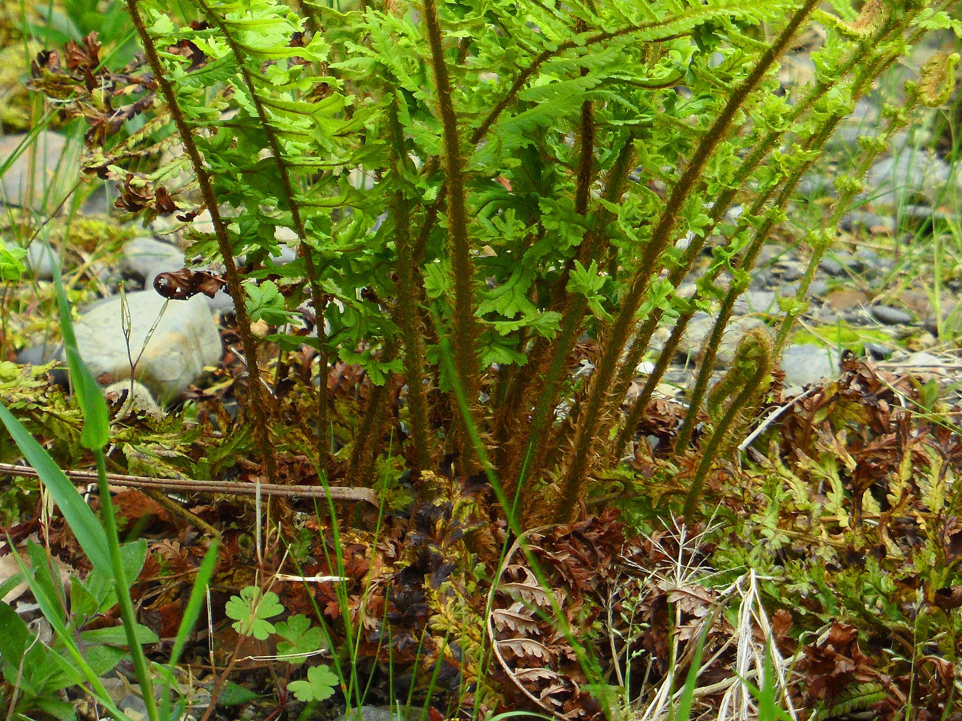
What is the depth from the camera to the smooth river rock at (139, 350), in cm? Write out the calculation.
Edges: (76, 343), (222, 343)
Real size parallel to the image plane ~ 5.9 cm
Size in pixels = 222 - 76 = 146 px
Focal length ~ 8720 px
Distance = focal length * real size / size in pixels = 8720 * 5.9 / 146 = 352.4 cm
